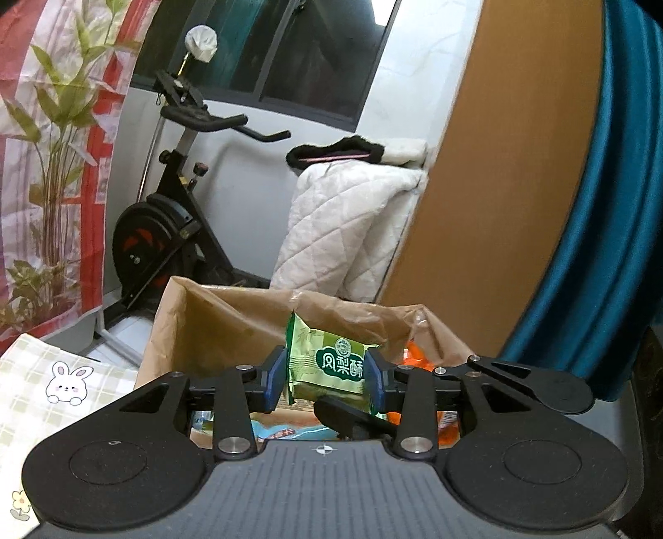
> The point at x=579, y=316 or the point at x=182, y=66, farther from camera? Use a full sentence.
For the point at x=579, y=316 versus the point at x=182, y=66, the deeper object is the point at x=182, y=66.
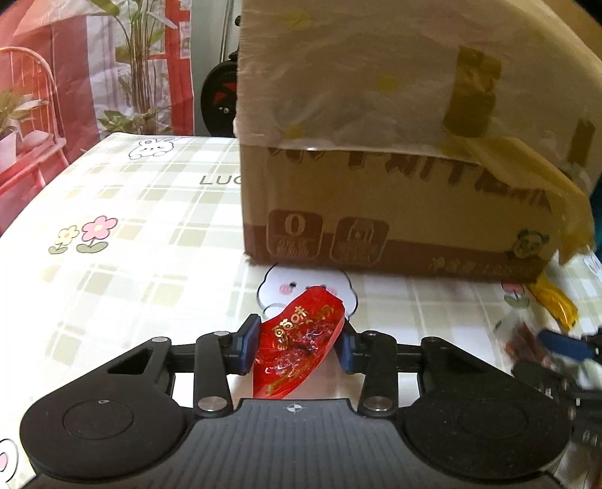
> The point at x=233, y=197 or the point at x=119, y=315, farther from camera? Use a full sentence.
For the point at x=233, y=197 versus the point at x=119, y=315, the deeper object is the point at x=233, y=197.
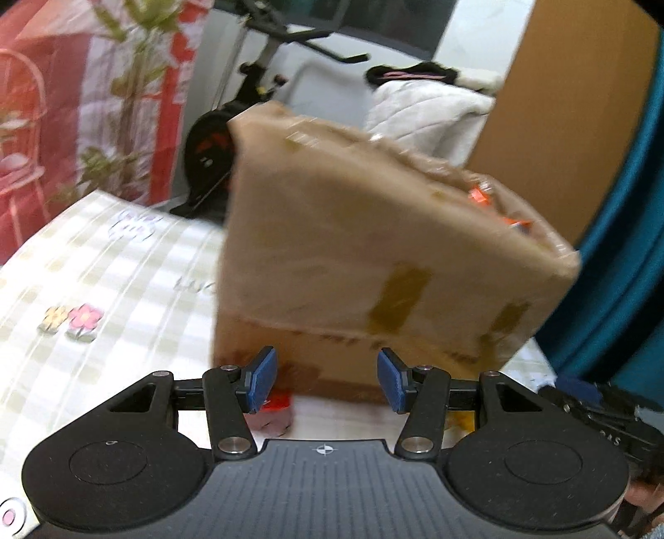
> The point at x=204, y=215 or the point at x=371, y=338, farther from camera? Use a full sentence.
For the point at x=204, y=215 versus the point at x=371, y=338, the deeper object is the point at x=204, y=215.
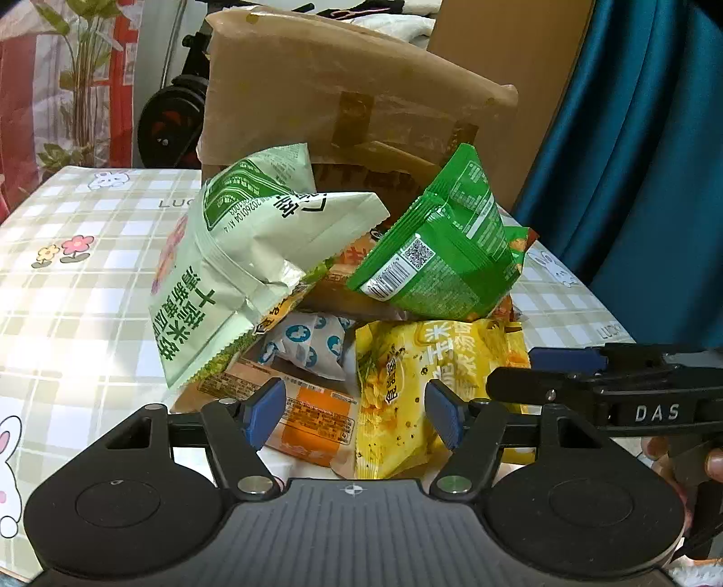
> The point at x=573, y=235 or the point at x=459, y=454, farther from camera? Use a full sentence.
For the point at x=573, y=235 versus the point at x=459, y=454, the deeper object is the point at x=573, y=235.
